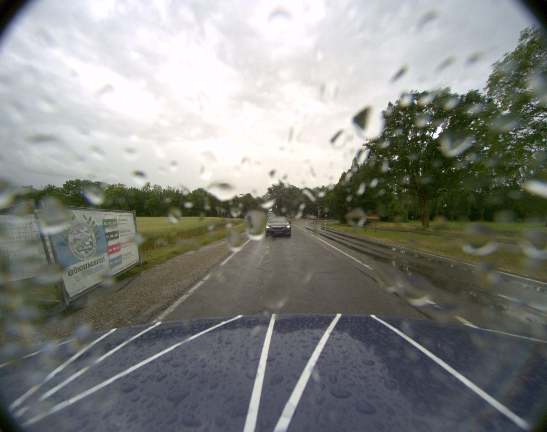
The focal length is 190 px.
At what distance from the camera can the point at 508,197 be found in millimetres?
72070

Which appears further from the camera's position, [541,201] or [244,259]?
[541,201]

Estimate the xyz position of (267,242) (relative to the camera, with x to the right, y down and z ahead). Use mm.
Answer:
(-455, 1507, 11665)

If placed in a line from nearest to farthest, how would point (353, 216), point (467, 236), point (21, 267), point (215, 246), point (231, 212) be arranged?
point (21, 267), point (215, 246), point (467, 236), point (353, 216), point (231, 212)

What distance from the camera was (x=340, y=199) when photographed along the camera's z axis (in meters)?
32.8

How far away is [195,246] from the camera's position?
10689mm

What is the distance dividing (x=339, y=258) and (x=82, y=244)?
740cm

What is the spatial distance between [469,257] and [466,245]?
410 cm

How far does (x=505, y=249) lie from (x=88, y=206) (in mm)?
112753

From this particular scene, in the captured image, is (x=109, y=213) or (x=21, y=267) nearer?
(x=21, y=267)

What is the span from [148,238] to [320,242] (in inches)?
375

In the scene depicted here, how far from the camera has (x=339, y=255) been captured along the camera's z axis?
7908 millimetres

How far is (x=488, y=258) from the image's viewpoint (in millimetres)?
8100

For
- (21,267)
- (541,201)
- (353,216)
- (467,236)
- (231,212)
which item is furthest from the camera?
(231,212)

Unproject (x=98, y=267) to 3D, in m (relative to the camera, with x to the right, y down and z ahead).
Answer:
(-4.15, 1.17, 4.53)

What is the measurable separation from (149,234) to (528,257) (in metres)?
17.8

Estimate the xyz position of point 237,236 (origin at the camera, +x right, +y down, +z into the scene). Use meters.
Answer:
(-3.15, 1.55, 16.14)

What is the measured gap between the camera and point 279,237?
14397mm

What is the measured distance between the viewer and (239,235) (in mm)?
16701

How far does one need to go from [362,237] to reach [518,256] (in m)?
7.85

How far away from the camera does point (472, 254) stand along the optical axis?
8725mm

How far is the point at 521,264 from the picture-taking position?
7098mm

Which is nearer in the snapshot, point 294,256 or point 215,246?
point 294,256
